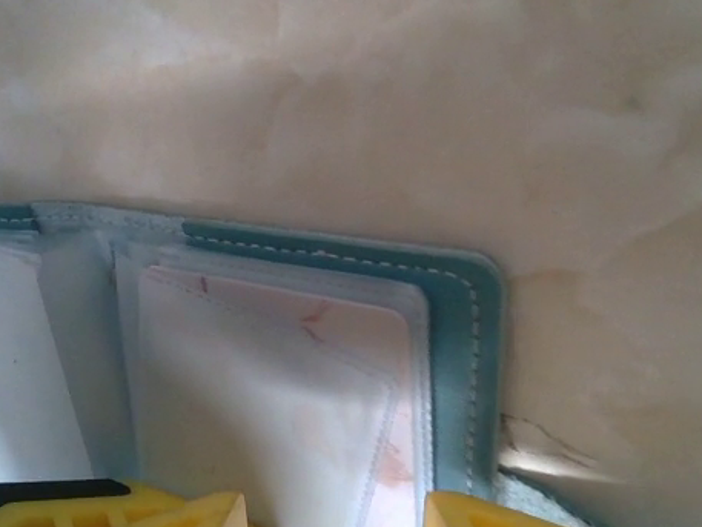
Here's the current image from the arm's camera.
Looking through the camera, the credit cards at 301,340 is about 10 cm away.
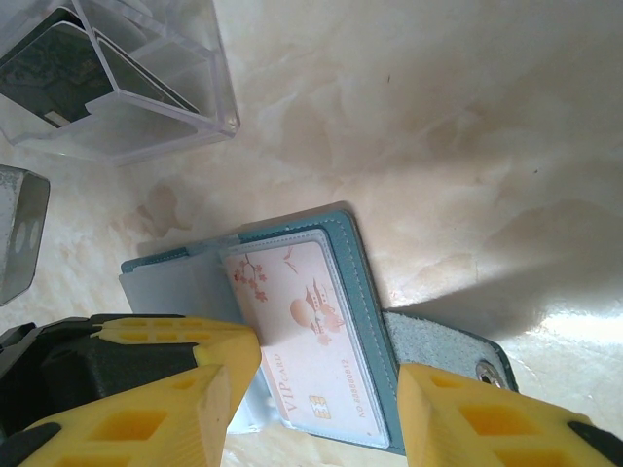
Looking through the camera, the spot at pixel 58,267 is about 32 cm away.
